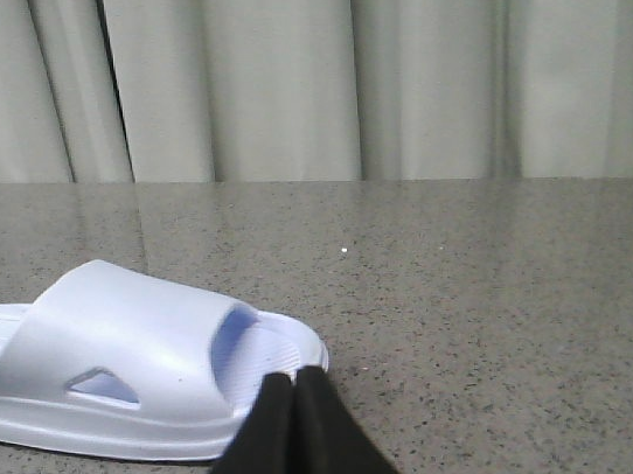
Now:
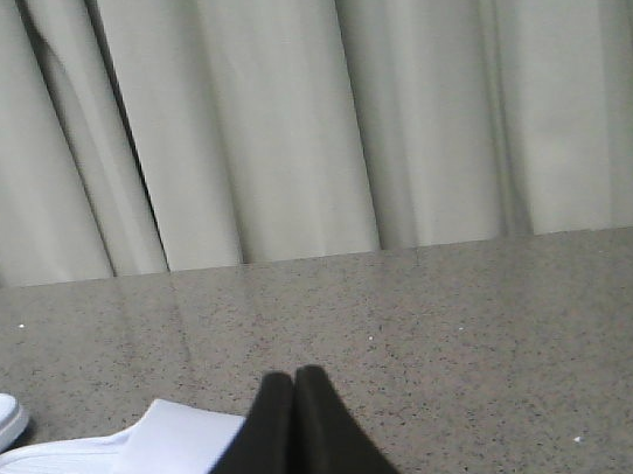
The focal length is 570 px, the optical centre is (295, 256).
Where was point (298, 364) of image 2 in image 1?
[263, 267]
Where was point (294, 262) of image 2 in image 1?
[269, 184]
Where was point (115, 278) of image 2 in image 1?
[74, 183]
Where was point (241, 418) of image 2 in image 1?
[192, 288]
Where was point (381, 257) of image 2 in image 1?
[362, 185]
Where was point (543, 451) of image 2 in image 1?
[523, 355]
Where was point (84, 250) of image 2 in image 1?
[43, 149]
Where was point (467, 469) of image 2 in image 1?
[439, 366]
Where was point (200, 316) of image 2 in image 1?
[161, 221]
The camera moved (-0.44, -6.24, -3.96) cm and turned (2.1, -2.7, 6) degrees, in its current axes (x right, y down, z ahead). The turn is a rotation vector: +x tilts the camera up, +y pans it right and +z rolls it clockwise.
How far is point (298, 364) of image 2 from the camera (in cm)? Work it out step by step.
Same point in image 1: (263, 267)
Lens distortion: small
With the camera's turn undone = (263, 267) rotated by (-2.1, 2.7, -6) degrees = (292, 290)
Shift in y = 290 - 364 = -74 px
Pixels from centre = 290 - 256 = 34 px
Depth = (focal length * move down - pixels from centre * move ahead) / shift = (570 * (-6.24) - 34 * (-3.96)) / (-74) = (-3556.8 - (-134.64)) / (-74) = -3422.16 / (-74) = 46.2 cm
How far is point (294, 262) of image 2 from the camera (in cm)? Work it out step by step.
Same point in image 1: (269, 184)
Lens distortion: small
With the camera's turn undone = (269, 184) rotated by (-2.1, 2.7, -6) degrees = (290, 207)
Shift in y = 207 - 262 = -55 px
Pixels from centre = 207 - 256 = -49 px
Depth = (focal length * move down - pixels from centre * move ahead) / shift = (570 * (-6.24) - (-49) * (-3.96)) / (-55) = (-3556.8 - 194.04) / (-55) = -3750.84 / (-55) = 68.2 cm
